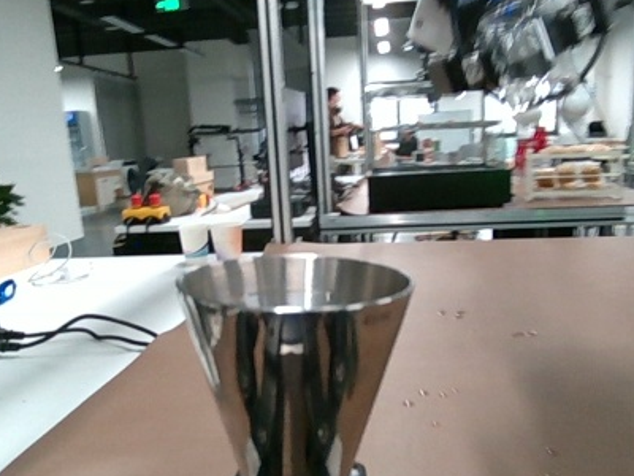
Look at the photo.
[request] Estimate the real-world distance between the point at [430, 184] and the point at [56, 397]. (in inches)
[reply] 62.8 inches
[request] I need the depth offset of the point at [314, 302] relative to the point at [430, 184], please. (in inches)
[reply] -76.0 inches
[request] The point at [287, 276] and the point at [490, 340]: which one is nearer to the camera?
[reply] the point at [287, 276]
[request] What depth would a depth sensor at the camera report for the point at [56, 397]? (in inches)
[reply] 25.9 inches
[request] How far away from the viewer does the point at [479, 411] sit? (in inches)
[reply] 21.2 inches
